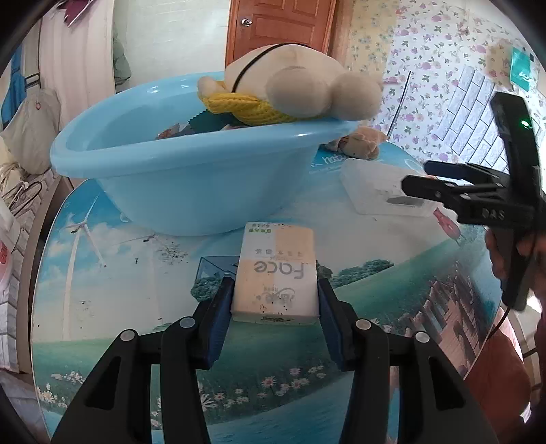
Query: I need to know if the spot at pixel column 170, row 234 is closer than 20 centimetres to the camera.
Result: yes
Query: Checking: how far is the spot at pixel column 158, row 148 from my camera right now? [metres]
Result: About 0.072 metres from the camera.
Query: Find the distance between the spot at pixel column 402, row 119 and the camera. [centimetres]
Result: Its depth is about 110.0 centimetres.
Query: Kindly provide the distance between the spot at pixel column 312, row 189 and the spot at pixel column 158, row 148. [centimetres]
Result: They're about 16.2 centimetres apart.
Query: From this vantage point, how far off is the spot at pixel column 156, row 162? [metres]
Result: 0.075 metres or so.
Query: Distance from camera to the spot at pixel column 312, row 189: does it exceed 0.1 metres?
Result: yes
